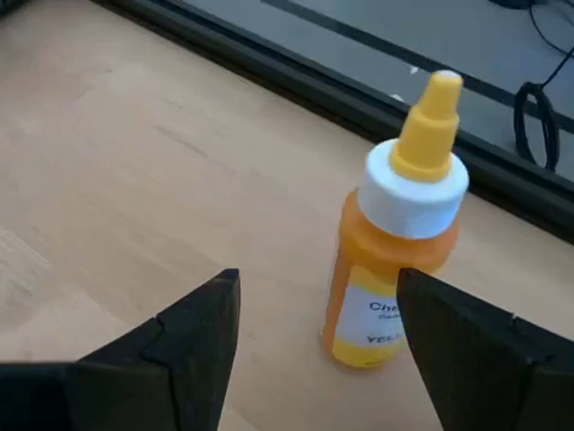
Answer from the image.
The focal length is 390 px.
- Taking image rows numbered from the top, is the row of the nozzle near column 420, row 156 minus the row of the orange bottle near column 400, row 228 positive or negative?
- negative
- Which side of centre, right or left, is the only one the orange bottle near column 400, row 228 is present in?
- right
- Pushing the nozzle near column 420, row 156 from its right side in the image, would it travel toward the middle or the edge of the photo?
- the middle
